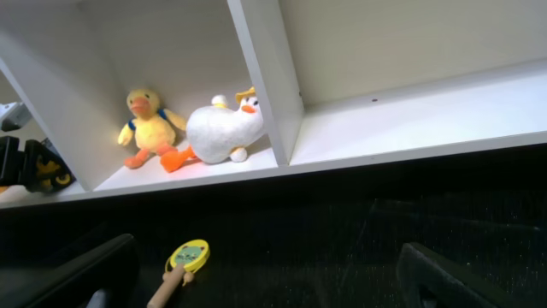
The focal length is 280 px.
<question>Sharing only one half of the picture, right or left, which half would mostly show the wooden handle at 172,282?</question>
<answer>Left.</answer>
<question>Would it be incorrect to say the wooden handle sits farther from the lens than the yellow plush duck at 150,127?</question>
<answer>Yes.</answer>
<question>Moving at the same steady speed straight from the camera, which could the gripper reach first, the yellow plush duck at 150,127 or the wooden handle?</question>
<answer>The wooden handle.</answer>
